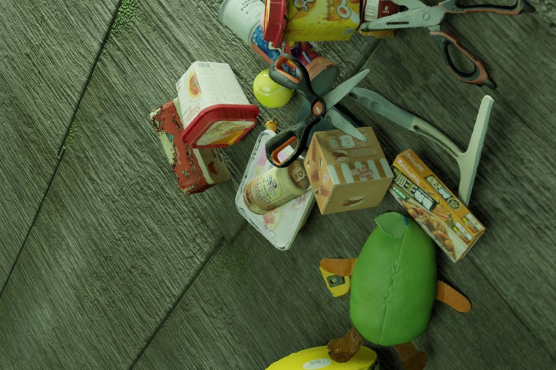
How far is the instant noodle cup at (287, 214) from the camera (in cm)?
108.7
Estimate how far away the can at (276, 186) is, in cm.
101.1
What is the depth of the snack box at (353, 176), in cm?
94.5
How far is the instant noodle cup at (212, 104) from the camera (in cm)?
113.0
